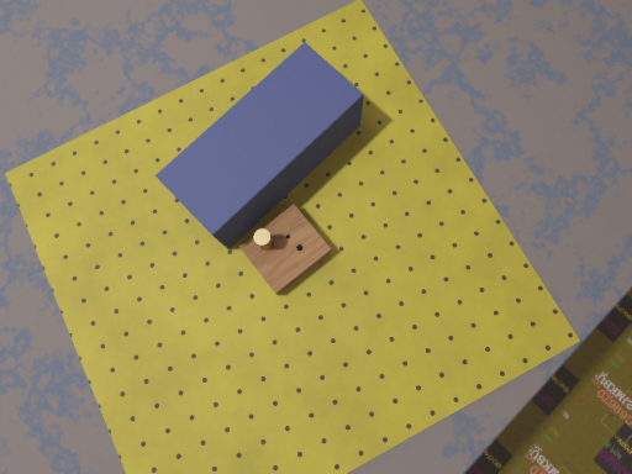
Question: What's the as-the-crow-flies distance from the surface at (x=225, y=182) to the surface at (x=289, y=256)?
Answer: about 3.5 inches

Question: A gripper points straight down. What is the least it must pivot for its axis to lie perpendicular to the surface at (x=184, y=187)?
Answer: about 0 deg

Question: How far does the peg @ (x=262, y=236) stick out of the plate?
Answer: about 1.0 inches

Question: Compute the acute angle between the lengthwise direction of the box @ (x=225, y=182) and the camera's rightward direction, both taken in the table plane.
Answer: about 44 deg

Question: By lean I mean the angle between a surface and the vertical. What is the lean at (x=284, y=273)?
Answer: about 90 deg

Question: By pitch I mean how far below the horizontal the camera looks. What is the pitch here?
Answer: about 78 deg

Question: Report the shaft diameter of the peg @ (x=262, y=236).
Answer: about 0.6 inches

